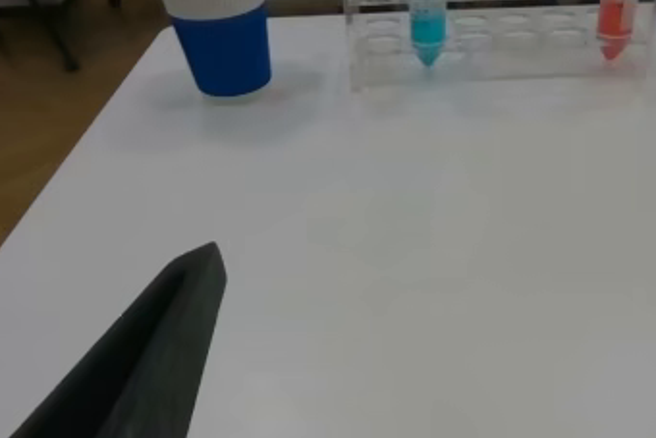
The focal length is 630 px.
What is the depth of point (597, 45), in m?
0.506
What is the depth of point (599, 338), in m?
0.301
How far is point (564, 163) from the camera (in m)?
0.414
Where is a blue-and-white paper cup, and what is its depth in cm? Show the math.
Location: (226, 10)
Opposite edges: (174, 28), (265, 22)
Size in the image = √((265 - 174)² + (28 - 22)²) = 91 px
Physical size ≈ 6.4 cm
Depth = focal length × physical size / size in the image = 630 × 6.4 / 91 = 44.3 cm
